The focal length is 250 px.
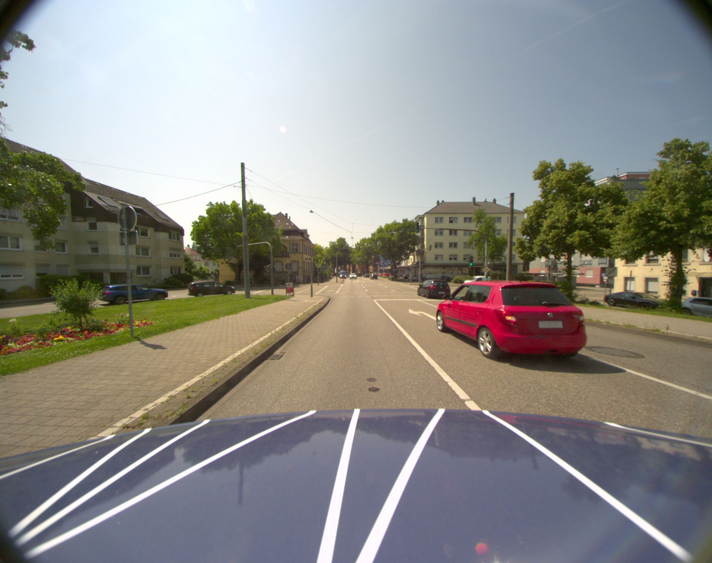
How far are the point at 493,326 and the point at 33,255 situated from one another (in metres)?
40.2

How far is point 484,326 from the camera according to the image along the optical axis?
470 cm

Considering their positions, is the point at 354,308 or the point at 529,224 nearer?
the point at 354,308

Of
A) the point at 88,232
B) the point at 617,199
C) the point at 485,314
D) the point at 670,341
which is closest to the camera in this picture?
the point at 485,314

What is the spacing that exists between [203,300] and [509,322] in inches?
912

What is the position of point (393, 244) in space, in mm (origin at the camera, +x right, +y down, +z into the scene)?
(8040, -8778, 55494)

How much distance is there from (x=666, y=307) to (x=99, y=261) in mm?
49407

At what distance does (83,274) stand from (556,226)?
47.4 m

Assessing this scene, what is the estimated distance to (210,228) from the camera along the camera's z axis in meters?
38.7

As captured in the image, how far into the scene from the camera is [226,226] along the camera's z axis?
3588 centimetres

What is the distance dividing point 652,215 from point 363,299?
55.2 feet

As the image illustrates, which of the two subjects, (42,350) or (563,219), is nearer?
(42,350)

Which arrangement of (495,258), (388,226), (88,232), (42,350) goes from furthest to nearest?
(388,226) > (495,258) > (88,232) > (42,350)

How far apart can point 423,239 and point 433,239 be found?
9.20 feet

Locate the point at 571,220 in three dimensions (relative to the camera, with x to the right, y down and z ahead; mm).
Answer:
(15595, -4646, 18187)

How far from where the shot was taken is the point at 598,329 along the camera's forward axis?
3395 mm

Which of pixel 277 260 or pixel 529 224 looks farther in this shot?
pixel 277 260

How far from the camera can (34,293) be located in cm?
2417

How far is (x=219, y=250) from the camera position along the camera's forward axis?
36204 millimetres

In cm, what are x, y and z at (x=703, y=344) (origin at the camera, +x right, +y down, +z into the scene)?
(858, 148, 620)

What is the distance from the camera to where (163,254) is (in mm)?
37070

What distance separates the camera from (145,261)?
3515 centimetres

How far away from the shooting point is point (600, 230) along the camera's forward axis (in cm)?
1733
